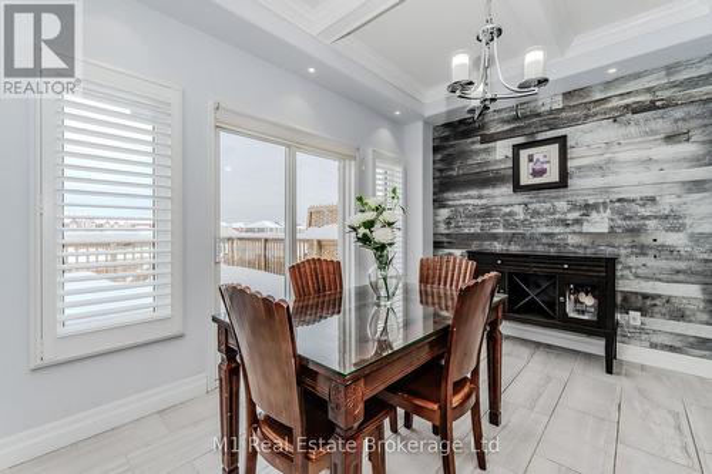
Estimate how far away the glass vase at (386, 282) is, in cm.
202.5
